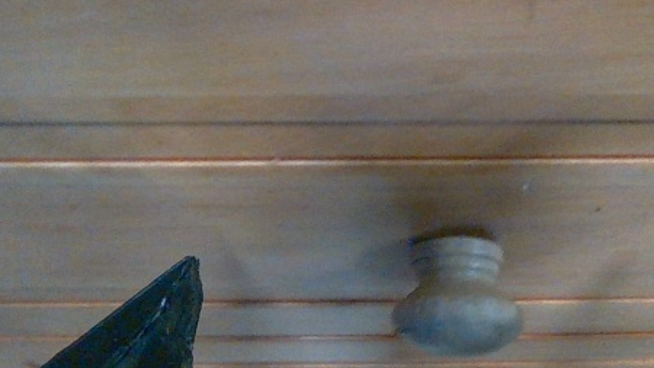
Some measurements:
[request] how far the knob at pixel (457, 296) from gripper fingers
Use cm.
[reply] ~0.7 centimetres
